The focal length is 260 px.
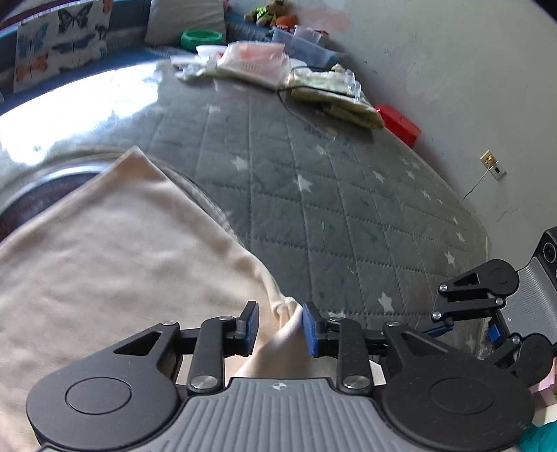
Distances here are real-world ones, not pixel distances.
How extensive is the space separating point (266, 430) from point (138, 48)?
1.830 m

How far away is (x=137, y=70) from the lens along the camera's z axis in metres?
0.345

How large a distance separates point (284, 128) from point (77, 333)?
338mm

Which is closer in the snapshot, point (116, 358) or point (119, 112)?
point (116, 358)

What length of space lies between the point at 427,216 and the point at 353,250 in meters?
0.188

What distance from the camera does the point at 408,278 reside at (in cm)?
25.5

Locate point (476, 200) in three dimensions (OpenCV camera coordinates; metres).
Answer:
(1.253, -0.189, 1.294)

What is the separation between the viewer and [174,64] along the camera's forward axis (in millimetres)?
385

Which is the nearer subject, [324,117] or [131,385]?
[131,385]

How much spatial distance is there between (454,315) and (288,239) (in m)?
0.160

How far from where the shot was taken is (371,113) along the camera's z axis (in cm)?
43.2

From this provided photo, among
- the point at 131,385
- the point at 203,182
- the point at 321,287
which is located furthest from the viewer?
the point at 203,182

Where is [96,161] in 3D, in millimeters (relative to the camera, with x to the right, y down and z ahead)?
(-184, -69, 211)

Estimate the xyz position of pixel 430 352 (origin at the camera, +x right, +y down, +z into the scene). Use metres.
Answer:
(0.052, 0.042, 0.070)

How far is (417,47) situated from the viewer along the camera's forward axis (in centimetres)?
109.3

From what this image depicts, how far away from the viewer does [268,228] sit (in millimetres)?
230

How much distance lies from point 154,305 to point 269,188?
159mm

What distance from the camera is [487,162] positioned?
1148mm

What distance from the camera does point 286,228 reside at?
0.237 m

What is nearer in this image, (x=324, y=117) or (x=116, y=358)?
(x=116, y=358)

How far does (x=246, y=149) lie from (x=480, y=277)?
27.8 cm

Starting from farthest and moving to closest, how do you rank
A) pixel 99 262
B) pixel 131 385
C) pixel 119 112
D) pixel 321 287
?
pixel 119 112
pixel 321 287
pixel 99 262
pixel 131 385

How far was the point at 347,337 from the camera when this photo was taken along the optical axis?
0.288 ft
